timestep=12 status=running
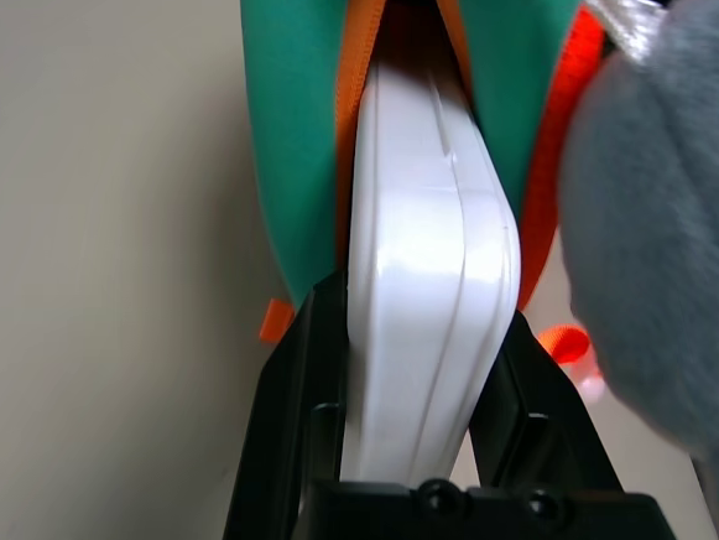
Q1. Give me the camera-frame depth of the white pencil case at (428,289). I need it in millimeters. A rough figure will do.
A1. About 84 millimetres

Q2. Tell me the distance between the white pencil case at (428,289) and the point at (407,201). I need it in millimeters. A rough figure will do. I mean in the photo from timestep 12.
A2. About 17 millimetres

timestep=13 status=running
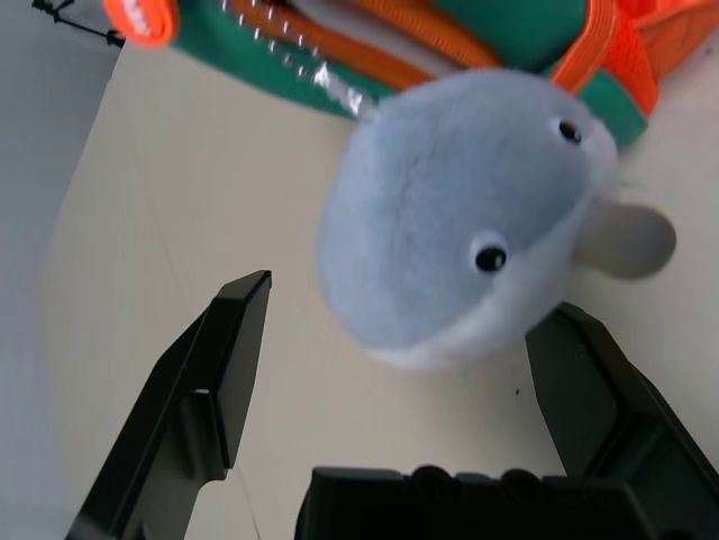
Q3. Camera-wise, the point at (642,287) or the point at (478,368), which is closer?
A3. The point at (642,287)

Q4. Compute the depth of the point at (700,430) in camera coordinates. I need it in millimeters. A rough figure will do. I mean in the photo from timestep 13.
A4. About 189 millimetres

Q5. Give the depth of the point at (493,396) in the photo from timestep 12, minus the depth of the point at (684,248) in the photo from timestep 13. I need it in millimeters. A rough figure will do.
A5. -100 millimetres

